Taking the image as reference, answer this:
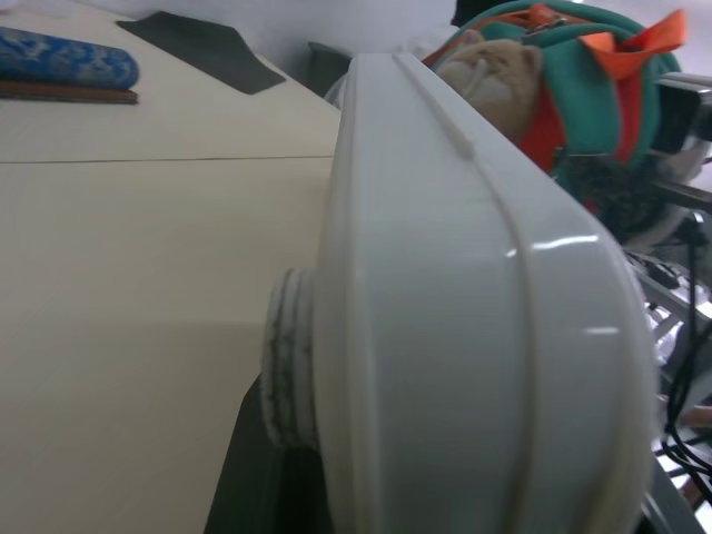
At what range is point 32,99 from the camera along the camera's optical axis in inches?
11.86

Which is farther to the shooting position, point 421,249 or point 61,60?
point 61,60

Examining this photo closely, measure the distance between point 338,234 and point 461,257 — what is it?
0.058 ft

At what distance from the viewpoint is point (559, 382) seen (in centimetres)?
5.4

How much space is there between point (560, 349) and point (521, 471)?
1.6cm

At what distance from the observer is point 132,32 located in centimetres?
54.1

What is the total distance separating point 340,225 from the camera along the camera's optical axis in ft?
0.21

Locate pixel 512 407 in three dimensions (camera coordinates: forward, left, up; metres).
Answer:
(0.054, -0.019, -0.017)

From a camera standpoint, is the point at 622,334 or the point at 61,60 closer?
the point at 622,334

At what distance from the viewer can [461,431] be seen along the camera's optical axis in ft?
0.17

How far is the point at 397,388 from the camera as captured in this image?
0.05m

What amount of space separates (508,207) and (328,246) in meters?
0.03

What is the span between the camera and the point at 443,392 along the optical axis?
53mm

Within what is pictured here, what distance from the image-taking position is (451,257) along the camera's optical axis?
2.39 inches

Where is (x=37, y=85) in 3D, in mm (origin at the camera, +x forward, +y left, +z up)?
(325, 240, 138)

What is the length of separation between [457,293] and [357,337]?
0.01m

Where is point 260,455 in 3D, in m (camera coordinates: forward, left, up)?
(0.062, 0.013, -0.026)

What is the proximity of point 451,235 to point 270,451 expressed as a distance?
4.0 centimetres

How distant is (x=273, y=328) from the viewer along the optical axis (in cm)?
6.1
